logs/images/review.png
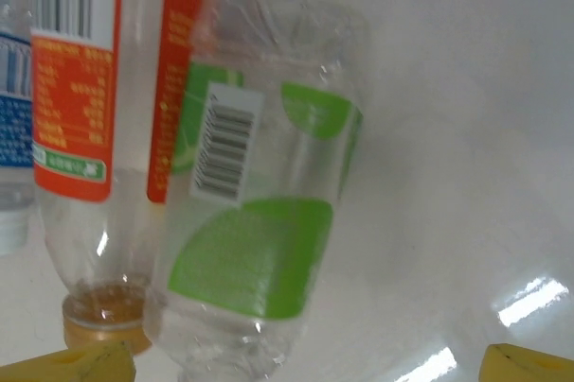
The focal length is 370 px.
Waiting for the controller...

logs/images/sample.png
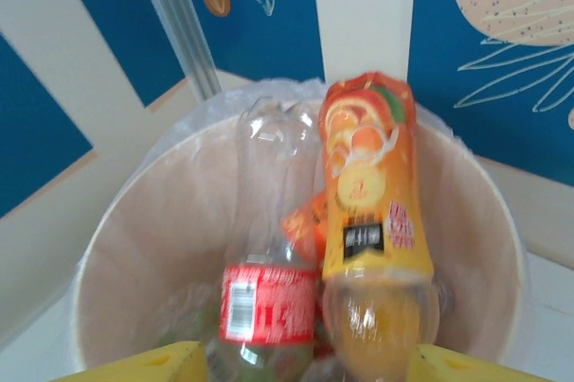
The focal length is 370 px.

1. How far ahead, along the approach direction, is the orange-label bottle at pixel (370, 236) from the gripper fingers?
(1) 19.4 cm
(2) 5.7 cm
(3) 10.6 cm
3
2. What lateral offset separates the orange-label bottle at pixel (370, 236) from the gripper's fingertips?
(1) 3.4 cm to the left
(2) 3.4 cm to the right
2
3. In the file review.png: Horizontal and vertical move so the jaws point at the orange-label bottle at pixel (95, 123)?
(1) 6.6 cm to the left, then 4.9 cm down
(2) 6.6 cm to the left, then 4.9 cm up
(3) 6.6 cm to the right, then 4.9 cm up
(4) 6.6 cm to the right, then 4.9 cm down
2
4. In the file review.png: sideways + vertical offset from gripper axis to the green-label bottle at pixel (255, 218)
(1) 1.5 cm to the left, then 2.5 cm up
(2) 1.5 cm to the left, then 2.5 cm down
1
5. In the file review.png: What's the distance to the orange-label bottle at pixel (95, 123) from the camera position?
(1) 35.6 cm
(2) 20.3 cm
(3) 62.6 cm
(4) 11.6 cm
4
